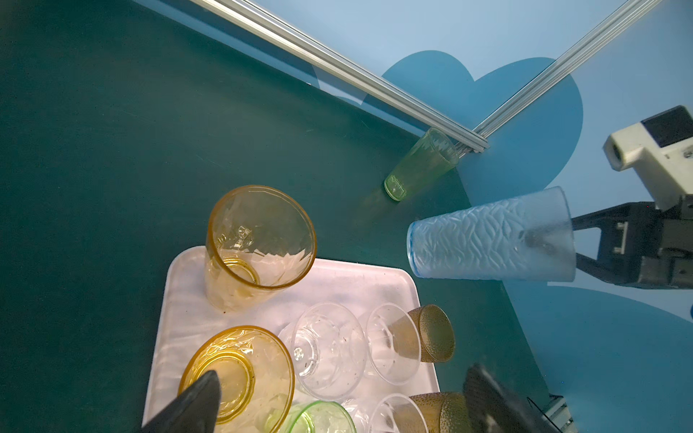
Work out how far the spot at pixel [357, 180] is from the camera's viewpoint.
Roughly 487 millimeters from the viewpoint.
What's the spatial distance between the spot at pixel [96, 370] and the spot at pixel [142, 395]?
I'd say 41 millimeters.
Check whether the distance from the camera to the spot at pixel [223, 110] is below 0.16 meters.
No
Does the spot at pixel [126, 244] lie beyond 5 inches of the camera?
Yes
